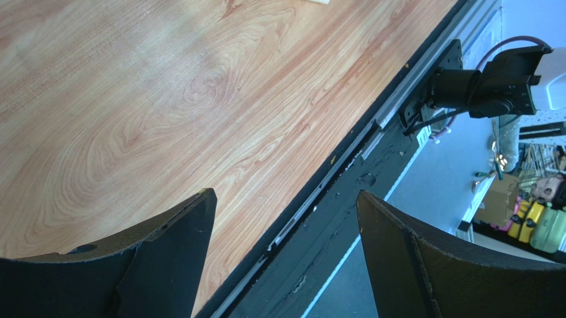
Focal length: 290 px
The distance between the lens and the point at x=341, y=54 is 33.7 cm.
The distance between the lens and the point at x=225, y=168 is 27.4 cm.
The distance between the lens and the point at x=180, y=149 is 24.2 cm.
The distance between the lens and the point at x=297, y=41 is 29.3 cm.
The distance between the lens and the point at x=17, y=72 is 16.8 cm.
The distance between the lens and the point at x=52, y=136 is 18.5 cm.
